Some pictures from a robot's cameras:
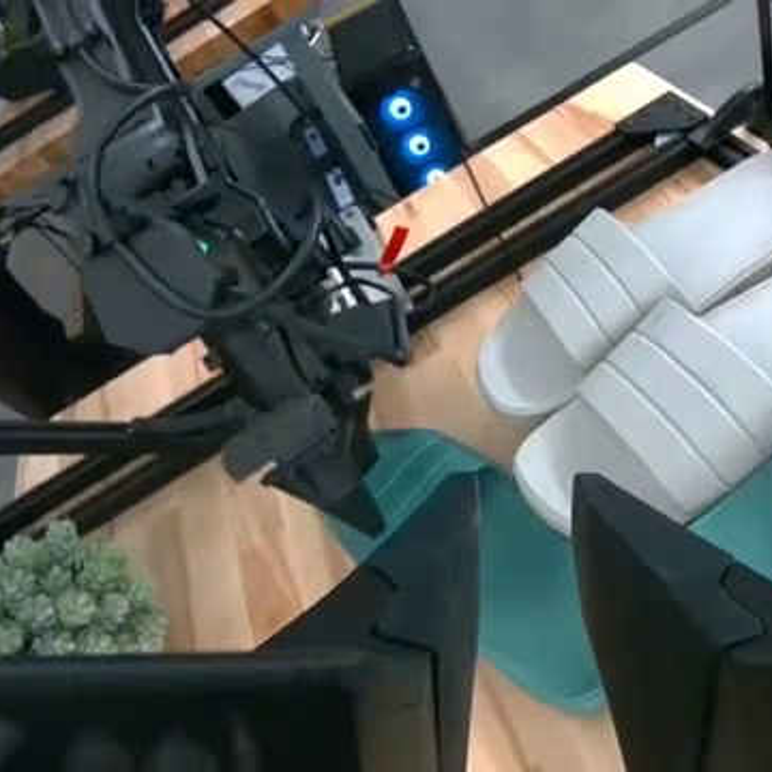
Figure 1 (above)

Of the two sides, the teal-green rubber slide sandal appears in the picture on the right.
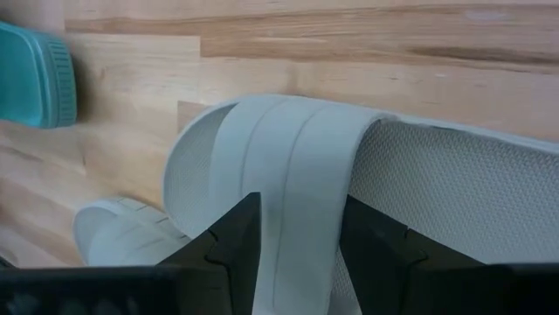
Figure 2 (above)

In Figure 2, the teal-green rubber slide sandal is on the left.
